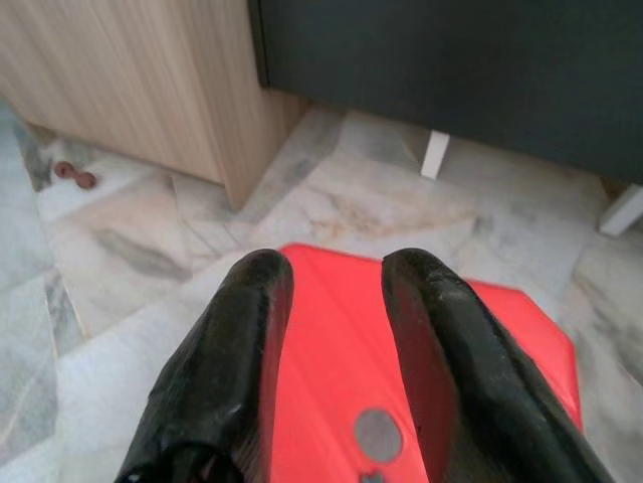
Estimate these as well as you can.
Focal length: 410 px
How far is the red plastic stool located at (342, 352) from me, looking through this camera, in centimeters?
27.4 cm
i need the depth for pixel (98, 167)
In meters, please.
0.955 m
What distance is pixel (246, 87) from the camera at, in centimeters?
73.1 cm
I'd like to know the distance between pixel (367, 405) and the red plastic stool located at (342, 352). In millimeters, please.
37 mm
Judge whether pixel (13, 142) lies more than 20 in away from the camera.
yes
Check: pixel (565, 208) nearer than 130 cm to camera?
yes
